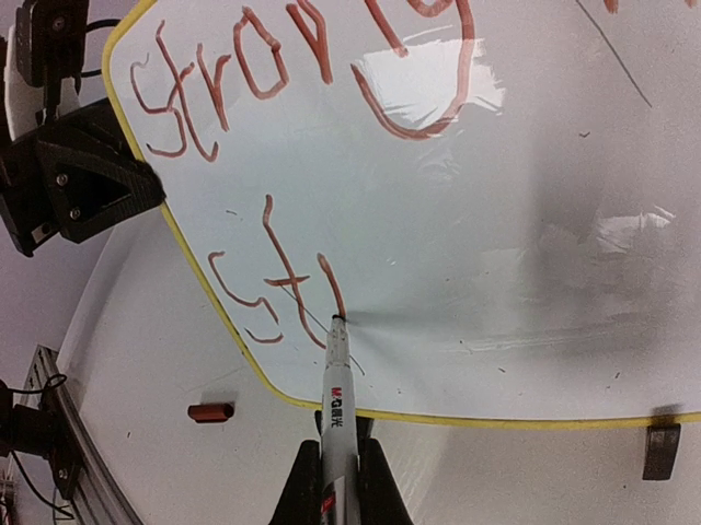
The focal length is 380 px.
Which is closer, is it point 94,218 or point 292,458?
point 94,218

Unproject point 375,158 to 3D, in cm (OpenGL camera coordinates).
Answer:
(0.9, 3.1, -10.7)

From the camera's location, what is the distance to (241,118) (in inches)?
4.63

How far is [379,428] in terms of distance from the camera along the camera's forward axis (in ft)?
0.638

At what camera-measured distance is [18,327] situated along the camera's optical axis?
453mm

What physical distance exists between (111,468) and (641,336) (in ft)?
1.447

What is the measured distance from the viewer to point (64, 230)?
174 millimetres

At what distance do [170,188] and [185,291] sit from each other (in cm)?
21.8

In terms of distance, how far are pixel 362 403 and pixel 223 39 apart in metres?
0.165

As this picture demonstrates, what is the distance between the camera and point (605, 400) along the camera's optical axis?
0.379ft

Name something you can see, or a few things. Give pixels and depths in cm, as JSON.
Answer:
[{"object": "white marker", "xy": [337, 394], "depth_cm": 10.8}, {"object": "board", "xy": [493, 219], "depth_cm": 10.1}]

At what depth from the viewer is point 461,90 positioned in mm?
85

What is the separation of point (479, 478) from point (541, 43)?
179mm

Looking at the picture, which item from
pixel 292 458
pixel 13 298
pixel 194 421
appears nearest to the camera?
pixel 292 458

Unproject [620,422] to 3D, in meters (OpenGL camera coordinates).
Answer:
(0.114, -0.065, -0.117)

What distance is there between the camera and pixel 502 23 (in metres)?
0.071

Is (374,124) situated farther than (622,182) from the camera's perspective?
Yes

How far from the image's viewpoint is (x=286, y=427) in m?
0.224
